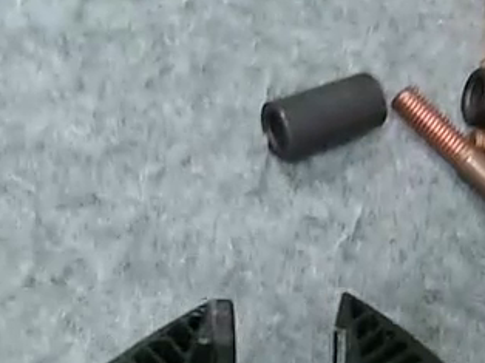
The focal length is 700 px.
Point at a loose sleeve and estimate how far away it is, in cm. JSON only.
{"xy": [323, 116], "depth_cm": 21.1}
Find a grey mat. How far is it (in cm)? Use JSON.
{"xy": [20, 76], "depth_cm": 21.9}
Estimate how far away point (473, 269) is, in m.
0.216
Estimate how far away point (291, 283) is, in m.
0.207
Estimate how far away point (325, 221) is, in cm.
21.6
